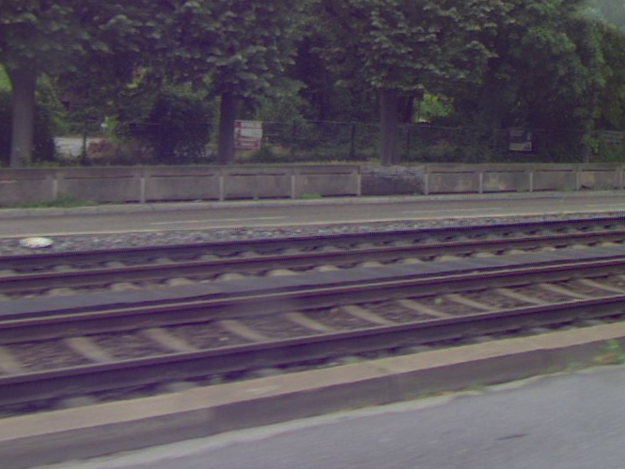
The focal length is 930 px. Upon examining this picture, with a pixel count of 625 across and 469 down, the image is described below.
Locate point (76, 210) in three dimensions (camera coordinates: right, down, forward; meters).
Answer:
(-4.98, -0.47, 19.16)

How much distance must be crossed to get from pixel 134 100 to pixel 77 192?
14.5ft

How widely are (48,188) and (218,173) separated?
440 cm

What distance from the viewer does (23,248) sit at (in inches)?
452

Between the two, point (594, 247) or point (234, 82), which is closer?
point (594, 247)

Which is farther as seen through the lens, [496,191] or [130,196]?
[496,191]

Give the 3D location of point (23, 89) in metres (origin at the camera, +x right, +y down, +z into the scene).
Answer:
(-7.26, -3.45, 22.37)

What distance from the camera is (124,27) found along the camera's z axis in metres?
22.5

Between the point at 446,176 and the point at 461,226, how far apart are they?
40.1ft

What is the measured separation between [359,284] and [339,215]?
9.20 metres

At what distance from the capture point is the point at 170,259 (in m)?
11.0

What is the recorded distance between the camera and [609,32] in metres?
32.4

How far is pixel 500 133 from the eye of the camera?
3788 centimetres

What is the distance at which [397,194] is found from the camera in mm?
25021

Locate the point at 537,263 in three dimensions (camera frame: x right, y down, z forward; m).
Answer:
(2.59, 0.30, 11.42)

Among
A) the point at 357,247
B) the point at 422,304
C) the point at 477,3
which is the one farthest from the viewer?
the point at 477,3

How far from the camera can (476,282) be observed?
9740 millimetres

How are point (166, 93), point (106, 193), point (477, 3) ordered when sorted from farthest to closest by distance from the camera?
point (166, 93)
point (477, 3)
point (106, 193)

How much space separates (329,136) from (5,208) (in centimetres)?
1978

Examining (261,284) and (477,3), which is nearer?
(261,284)

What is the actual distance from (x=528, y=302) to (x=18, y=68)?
643 inches

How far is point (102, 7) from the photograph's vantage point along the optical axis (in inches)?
874

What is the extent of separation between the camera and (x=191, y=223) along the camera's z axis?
16.0 meters
